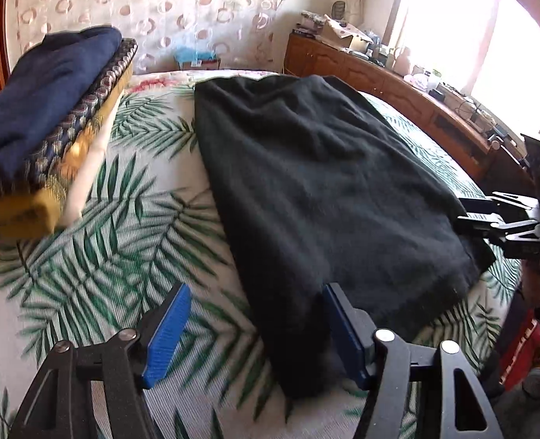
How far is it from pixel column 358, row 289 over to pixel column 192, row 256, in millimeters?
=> 97 millimetres
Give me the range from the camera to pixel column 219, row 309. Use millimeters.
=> 121 millimetres
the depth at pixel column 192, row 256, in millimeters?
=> 137 millimetres
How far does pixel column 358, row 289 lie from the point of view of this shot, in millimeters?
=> 125 millimetres
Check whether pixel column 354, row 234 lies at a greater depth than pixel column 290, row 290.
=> yes
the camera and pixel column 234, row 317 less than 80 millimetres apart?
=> no
